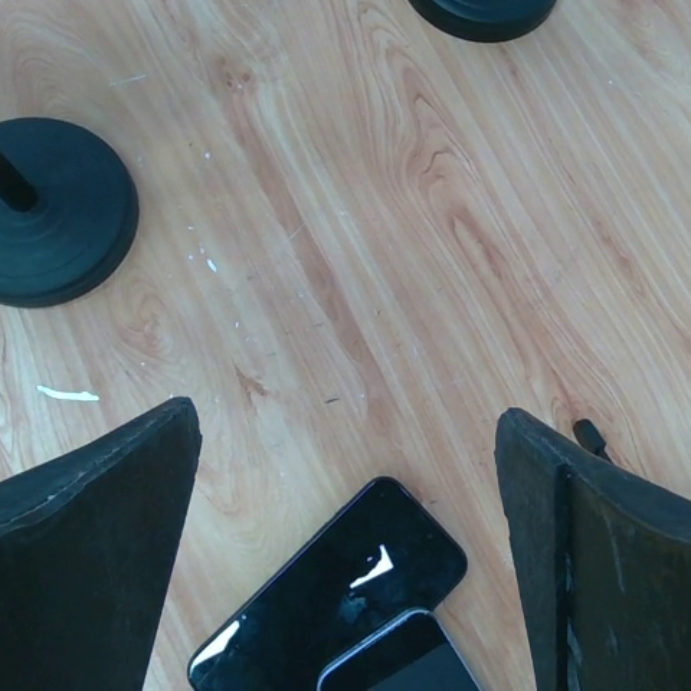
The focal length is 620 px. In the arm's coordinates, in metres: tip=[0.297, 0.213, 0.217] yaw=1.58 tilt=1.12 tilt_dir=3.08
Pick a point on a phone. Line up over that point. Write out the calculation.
Phone: at (330, 583)
Spot straight below the gripper: (315, 458)
Error right in the image ≈ 0.008 m
Error up in the image ≈ -0.065 m
Image right, in the arm's axes = (cos(yaw), sin(yaw)) = (cos(1.58), sin(1.58)) = (-0.009, 1.000)
Image up, in the arm's axes = (-sin(yaw), cos(yaw)) = (-1.000, -0.009)
Move = error right × image right + error up × image up = 0.008 × (-0.009, 1.000) + (-0.065) × (-1.000, -0.009) = (0.065, 0.009) m
Goal = tip + move = (0.297, 0.213) + (0.065, 0.009) = (0.362, 0.222) m
Distance to move = √(0.065² + 0.009²) = 0.066 m
Already lined up (within 0.02 m)? 0.066 ≥ 0.02, so no
